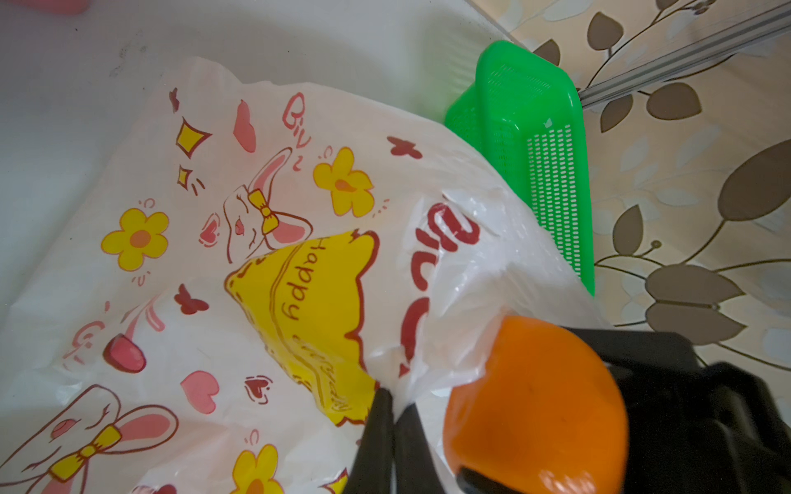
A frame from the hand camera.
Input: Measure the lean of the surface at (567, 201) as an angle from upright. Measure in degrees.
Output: 13
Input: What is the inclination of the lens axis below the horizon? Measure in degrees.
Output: 55
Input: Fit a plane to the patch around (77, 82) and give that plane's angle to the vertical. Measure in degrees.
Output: 90
